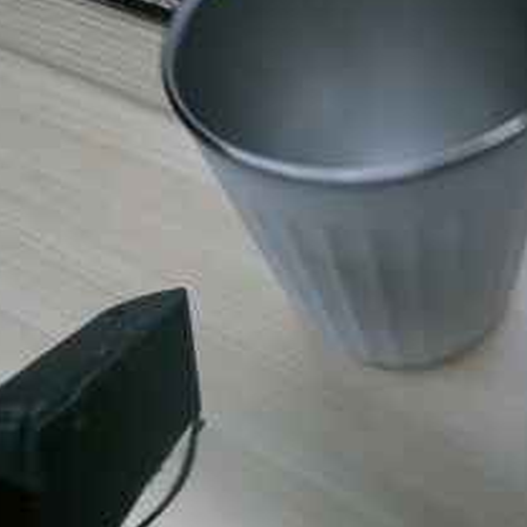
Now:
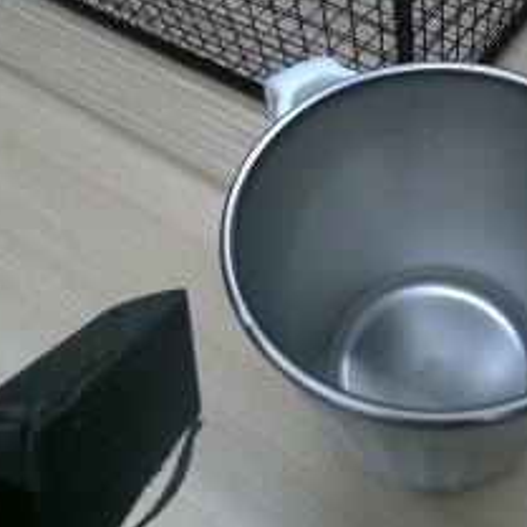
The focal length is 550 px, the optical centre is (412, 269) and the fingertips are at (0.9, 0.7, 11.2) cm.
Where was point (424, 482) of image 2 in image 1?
[394, 359]
